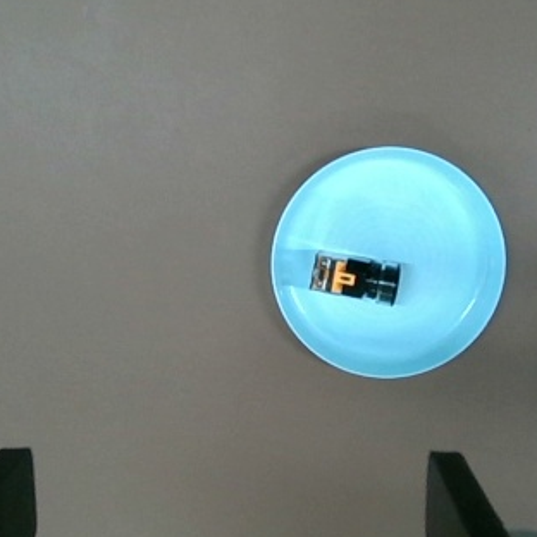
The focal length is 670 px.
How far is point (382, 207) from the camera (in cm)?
54.3
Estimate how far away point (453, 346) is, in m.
0.544
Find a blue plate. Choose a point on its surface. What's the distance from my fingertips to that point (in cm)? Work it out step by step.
Where the fingertips would meet: at (230, 488), depth ≈ 16.4 cm
Blue plate: at (401, 207), depth ≈ 54.2 cm
Ahead = object depth − fingertip depth = 54.2 − 16.4 = 37.8 cm
Right of the fingertips ≈ 11.5 cm
Down from the fingertips ≈ -8.6 cm
Distance = √(ahead² + right² + down²) = √(37.8² + 11.5² + (-8.6)²) = 40.4 cm
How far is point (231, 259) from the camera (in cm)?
55.4
